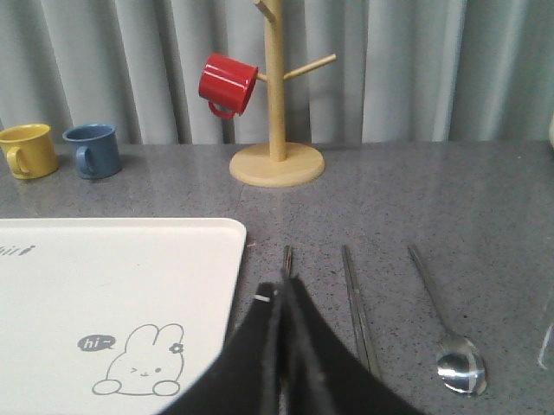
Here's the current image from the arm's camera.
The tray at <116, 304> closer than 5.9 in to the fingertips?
No

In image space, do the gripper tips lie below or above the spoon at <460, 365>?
Above

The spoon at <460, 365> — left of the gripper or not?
No

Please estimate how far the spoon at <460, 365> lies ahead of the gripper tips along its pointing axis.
6.6 in

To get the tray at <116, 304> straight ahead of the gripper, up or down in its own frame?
Down

